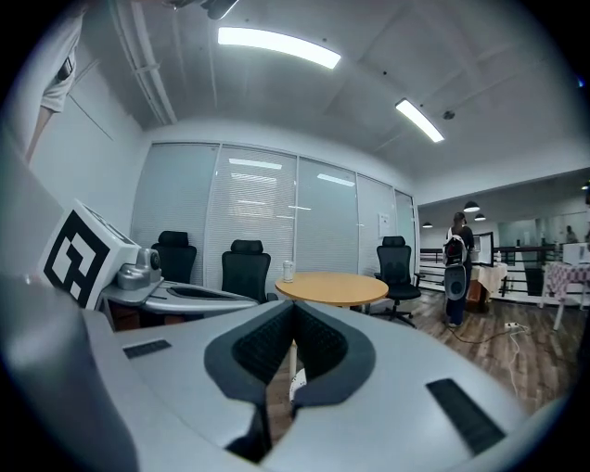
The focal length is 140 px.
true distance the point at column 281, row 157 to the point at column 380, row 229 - 209 centimetres
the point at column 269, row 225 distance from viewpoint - 170 centimetres
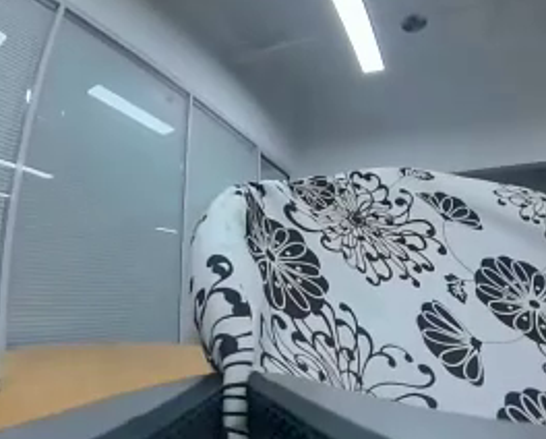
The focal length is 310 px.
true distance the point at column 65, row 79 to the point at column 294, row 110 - 331 centimetres
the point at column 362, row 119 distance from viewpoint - 373 centimetres
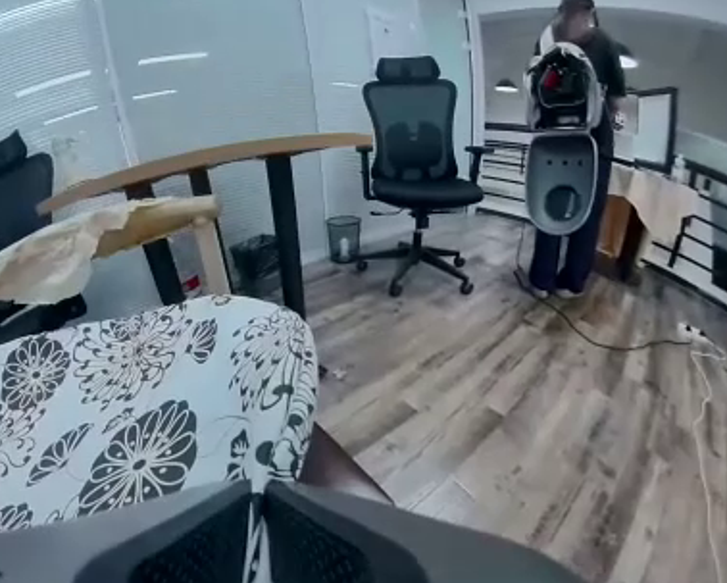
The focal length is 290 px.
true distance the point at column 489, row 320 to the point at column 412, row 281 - 48 centimetres
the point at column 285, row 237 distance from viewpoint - 87 centimetres
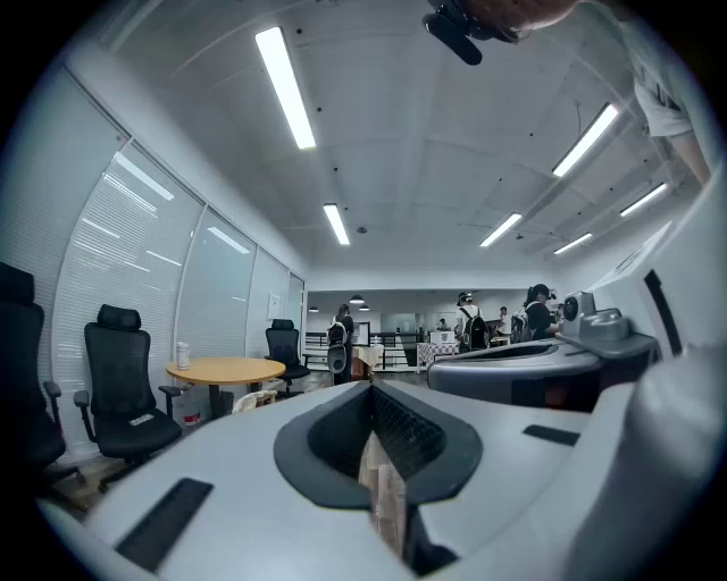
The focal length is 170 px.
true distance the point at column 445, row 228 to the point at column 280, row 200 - 394 centimetres
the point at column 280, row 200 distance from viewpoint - 295 centimetres
